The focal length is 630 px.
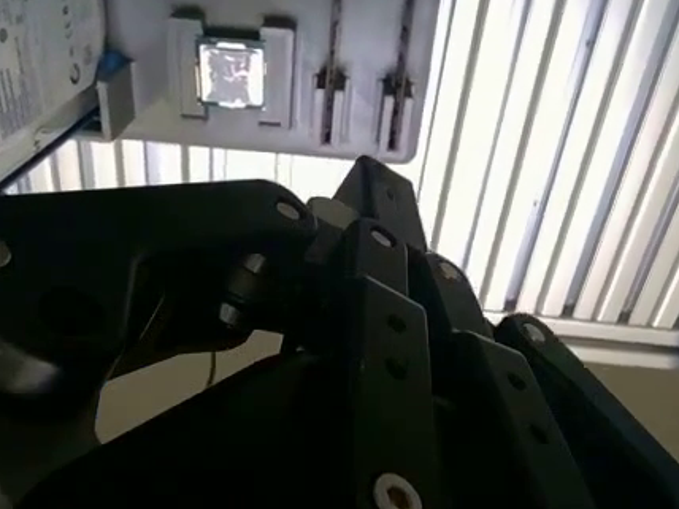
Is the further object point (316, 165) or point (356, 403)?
point (316, 165)

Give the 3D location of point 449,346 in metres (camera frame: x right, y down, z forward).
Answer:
(0.018, 0.015, 0.103)

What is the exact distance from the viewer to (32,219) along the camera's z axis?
3.18 inches

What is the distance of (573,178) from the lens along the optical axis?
0.369 metres

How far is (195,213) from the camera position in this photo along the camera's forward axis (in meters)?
0.098

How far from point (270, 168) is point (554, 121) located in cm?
16.7

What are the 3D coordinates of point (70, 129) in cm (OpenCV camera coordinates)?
(-12.9, -6.0, 29.9)

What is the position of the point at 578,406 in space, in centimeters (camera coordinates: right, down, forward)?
(3.9, 2.5, 10.2)

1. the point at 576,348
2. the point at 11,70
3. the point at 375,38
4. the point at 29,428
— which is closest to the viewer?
the point at 29,428

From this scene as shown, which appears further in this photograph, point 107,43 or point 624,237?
point 624,237

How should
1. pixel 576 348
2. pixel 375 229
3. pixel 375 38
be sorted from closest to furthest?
1. pixel 375 229
2. pixel 375 38
3. pixel 576 348

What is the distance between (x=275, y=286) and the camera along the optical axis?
10.7 centimetres

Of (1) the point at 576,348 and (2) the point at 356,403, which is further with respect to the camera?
(1) the point at 576,348

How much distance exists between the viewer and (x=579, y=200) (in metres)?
0.377

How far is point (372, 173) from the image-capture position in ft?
0.498

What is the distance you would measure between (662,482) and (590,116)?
299 mm

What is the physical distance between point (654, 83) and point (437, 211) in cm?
14.1

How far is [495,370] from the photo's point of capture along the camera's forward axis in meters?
0.092

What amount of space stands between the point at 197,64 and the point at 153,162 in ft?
0.257

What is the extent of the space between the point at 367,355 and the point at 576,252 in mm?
348

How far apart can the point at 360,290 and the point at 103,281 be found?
1.43 inches

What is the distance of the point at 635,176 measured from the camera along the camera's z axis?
36.7cm

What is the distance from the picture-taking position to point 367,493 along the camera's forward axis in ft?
0.206
